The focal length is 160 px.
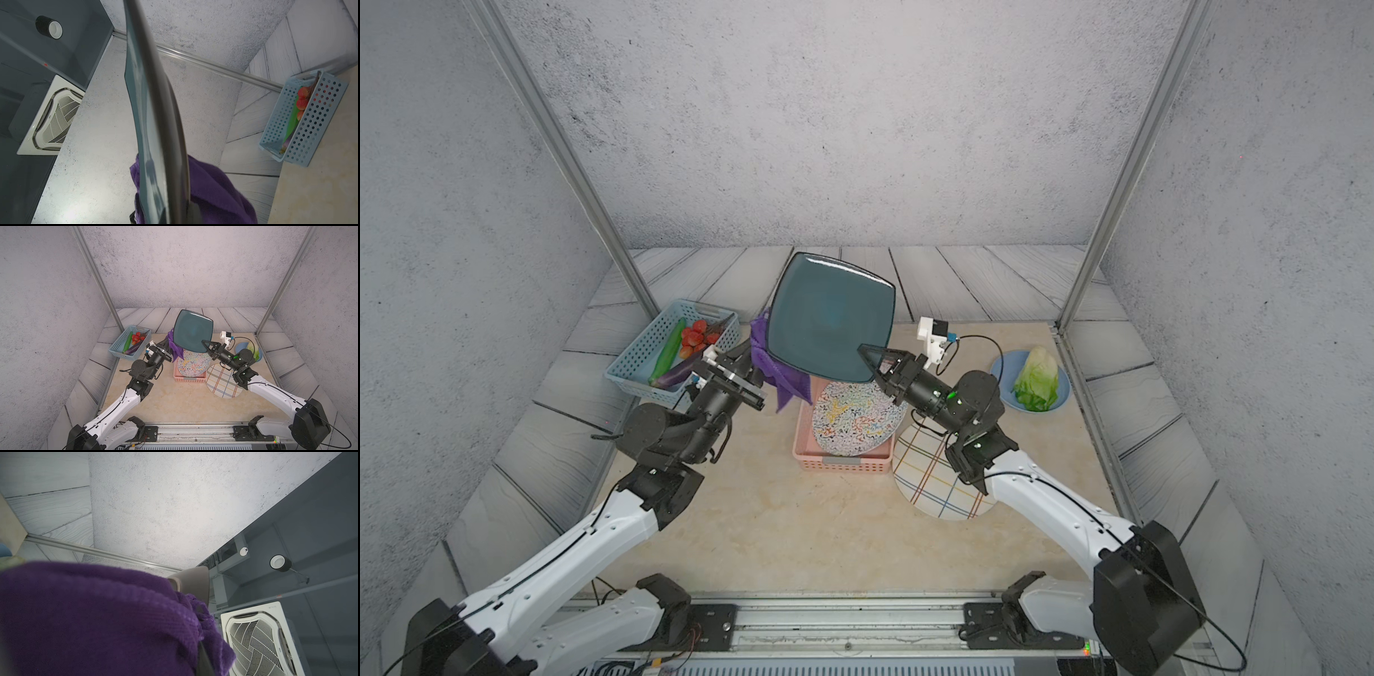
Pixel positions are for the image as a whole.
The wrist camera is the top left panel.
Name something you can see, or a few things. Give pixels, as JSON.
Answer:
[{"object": "plate", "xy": [152, 115]}, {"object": "cloth", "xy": [218, 189]}]

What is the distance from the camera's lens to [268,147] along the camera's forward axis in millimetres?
649

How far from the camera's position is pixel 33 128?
136.2 cm

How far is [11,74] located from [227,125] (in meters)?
2.065

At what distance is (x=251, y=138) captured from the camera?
2.225 feet

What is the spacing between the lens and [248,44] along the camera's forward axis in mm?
574

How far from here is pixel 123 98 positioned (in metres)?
0.701

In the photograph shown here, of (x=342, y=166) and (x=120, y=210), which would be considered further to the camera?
(x=120, y=210)

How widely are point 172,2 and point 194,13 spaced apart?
0.079 m

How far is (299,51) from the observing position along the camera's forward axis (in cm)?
52.9

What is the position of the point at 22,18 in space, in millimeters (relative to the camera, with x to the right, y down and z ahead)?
(-1486, -830, 1479)

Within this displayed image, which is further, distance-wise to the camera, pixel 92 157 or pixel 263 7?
pixel 92 157

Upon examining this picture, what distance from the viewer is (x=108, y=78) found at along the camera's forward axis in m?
0.717

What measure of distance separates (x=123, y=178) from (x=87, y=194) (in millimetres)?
158

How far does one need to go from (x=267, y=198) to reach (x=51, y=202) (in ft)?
2.857

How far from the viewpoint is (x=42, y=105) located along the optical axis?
1.389 metres

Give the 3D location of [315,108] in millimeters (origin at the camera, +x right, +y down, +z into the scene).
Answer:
(394, -10, 474)

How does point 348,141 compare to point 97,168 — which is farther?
point 97,168
